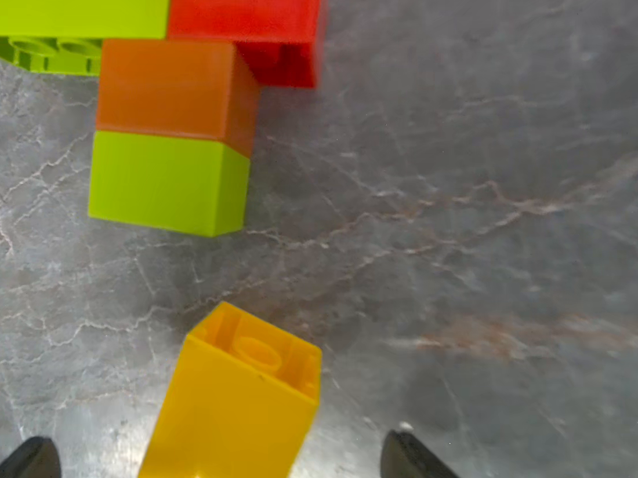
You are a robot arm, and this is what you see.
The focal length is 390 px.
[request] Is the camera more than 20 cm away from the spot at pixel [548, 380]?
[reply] No.
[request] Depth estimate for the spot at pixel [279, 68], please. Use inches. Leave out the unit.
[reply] 3.7
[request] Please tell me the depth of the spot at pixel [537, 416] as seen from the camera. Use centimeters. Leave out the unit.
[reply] 11.6
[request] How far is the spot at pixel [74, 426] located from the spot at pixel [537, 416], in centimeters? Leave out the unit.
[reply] 13.9
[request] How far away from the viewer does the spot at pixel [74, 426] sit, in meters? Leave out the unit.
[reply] 0.120
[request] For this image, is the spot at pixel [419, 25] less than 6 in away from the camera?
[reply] Yes.
